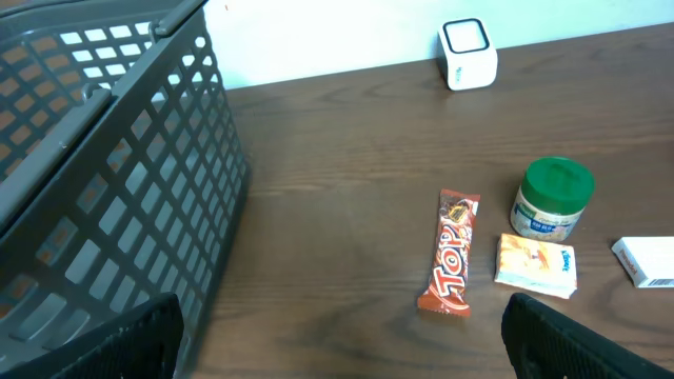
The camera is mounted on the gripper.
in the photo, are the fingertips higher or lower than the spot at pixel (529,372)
higher
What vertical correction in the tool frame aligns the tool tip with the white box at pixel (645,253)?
15.1 centimeters down
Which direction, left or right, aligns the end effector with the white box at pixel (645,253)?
right
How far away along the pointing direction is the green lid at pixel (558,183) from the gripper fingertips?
approx. 25.6 centimeters
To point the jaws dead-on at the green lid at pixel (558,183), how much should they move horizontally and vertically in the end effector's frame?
23.2 centimeters right; 8.1 centimeters down
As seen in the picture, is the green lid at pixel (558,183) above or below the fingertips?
above
